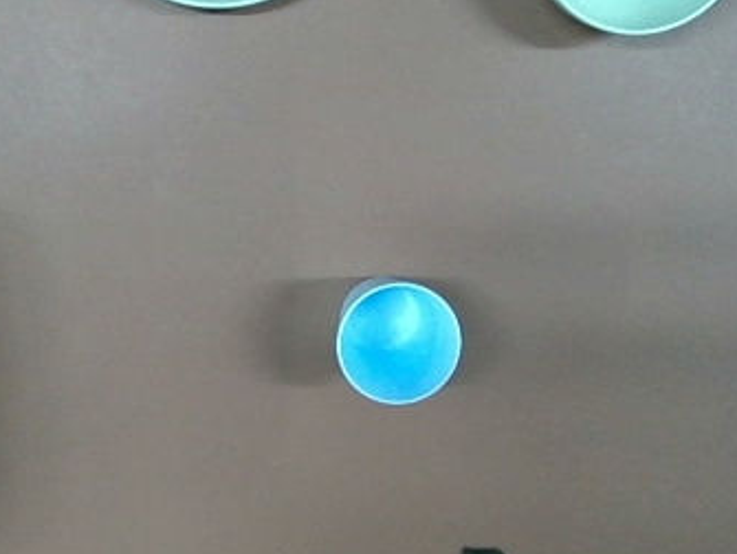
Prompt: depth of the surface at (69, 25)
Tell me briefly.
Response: Relative to the camera, the surface at (69, 25) sits at a depth of 55.8 cm.

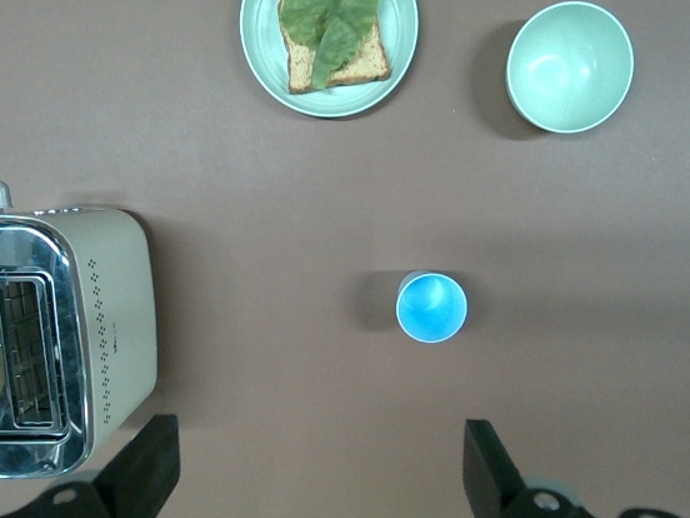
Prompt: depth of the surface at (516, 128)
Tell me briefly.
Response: Relative to the camera, the surface at (516, 128) sits at a depth of 57.6 cm.

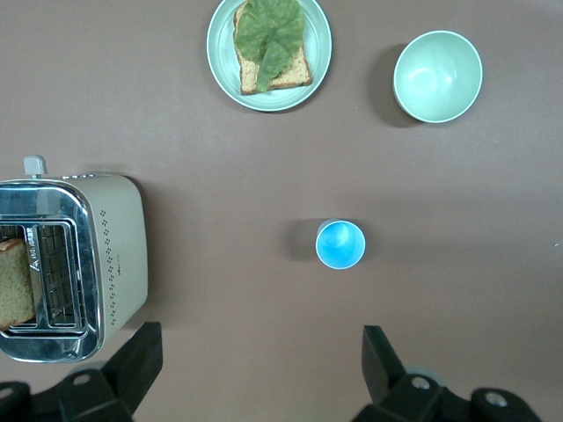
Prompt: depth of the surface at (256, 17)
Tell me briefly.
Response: Relative to the camera, the surface at (256, 17) sits at a depth of 53.1 cm.

